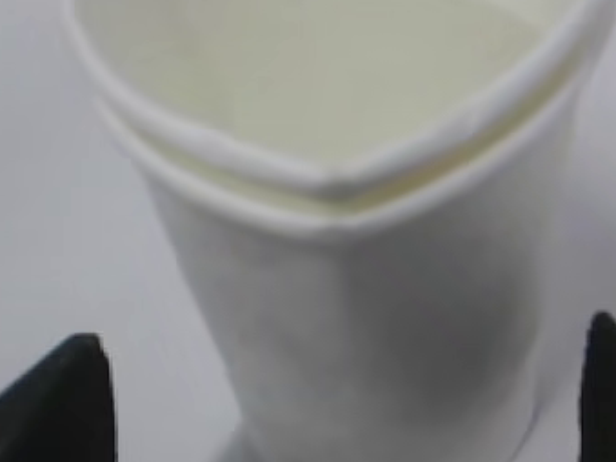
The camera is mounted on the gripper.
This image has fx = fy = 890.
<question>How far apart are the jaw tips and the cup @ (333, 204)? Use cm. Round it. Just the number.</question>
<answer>4</answer>
